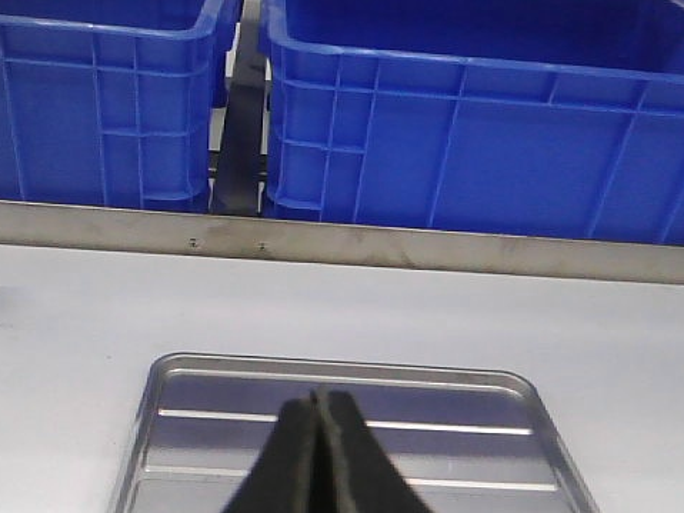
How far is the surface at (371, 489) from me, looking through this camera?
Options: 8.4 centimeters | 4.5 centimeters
8.4 centimeters
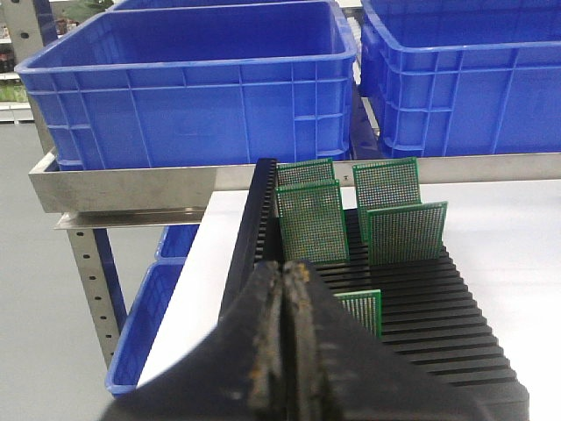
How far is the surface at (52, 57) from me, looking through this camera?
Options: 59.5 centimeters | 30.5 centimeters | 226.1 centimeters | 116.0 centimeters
59.5 centimeters
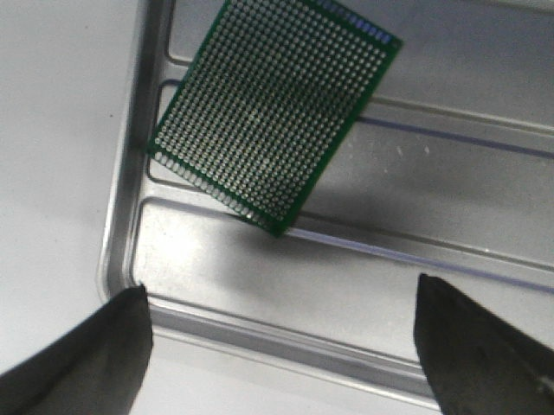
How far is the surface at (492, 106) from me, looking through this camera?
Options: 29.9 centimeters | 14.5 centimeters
14.5 centimeters
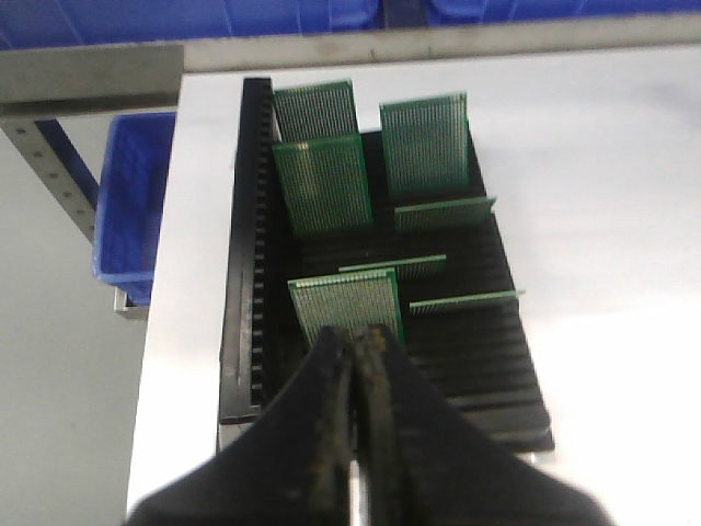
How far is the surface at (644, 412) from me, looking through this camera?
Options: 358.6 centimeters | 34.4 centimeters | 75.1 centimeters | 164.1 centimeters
34.4 centimeters
